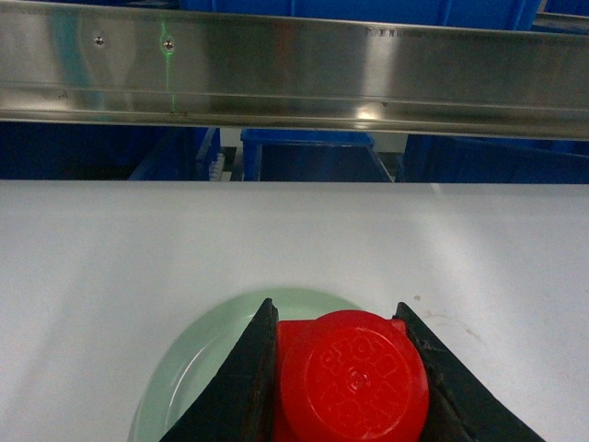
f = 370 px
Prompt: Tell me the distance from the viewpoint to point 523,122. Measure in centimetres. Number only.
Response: 38.3

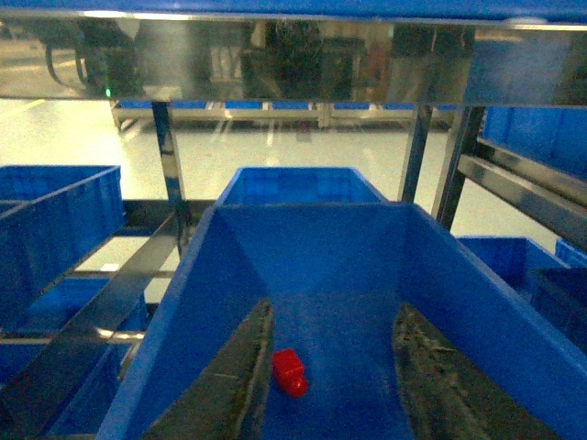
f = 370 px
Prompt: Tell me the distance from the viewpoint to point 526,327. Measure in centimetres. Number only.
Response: 33.4

